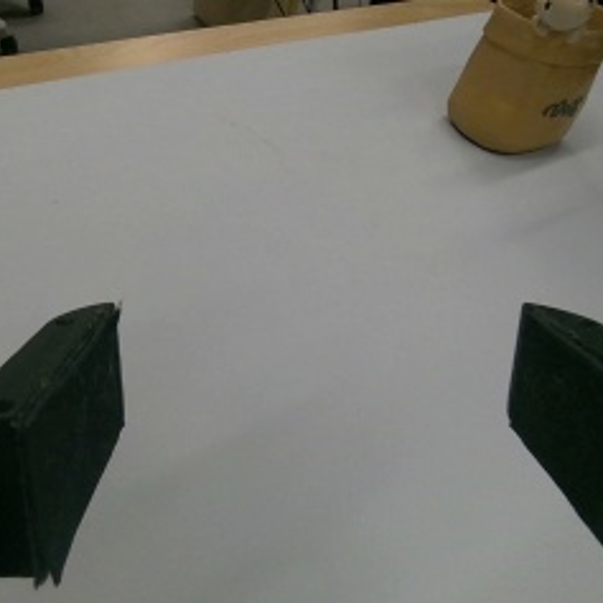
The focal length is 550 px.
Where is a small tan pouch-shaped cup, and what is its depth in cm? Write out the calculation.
Location: (525, 82)
Edges: (480, 46), (582, 97)
Size in pixels = √((582 - 480)² + (97 - 46)²) = 114 px
Actual size ≈ 7.0 cm
Distance from the camera = focal length · actual size / size in pixels = 550 · 7.0 / 114 = 33.8 cm
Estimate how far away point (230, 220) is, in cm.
28.9
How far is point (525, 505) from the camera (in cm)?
19.4
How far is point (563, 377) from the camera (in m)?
0.084
